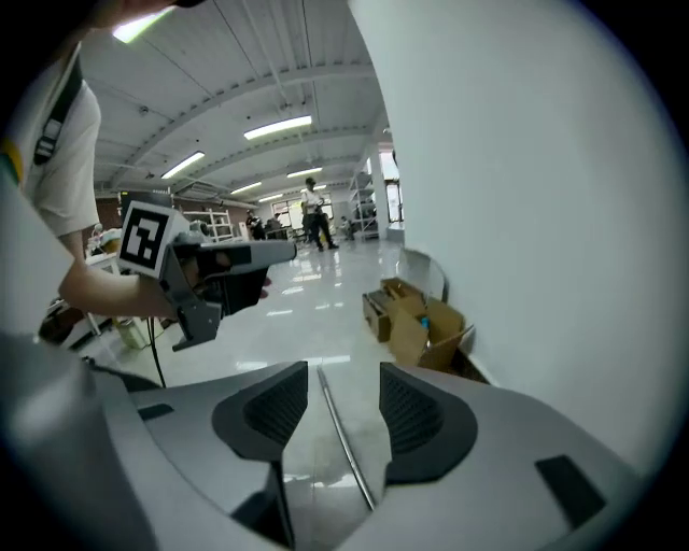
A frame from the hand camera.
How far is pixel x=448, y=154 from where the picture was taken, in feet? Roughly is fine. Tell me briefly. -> Close to 1 ft.
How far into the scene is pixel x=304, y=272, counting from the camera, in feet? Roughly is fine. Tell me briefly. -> Roughly 6 ft from the viewpoint.
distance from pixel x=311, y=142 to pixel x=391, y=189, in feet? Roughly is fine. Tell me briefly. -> Looks like 9 ft.
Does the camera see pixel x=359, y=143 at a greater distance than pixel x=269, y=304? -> yes
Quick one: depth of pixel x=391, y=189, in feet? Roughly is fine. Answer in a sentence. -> I'd say 15 ft.
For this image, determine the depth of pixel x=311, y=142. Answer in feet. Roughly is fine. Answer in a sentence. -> The camera is 12 ft from pixel x=311, y=142.
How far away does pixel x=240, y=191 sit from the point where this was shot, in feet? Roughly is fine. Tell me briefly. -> Roughly 16 ft.
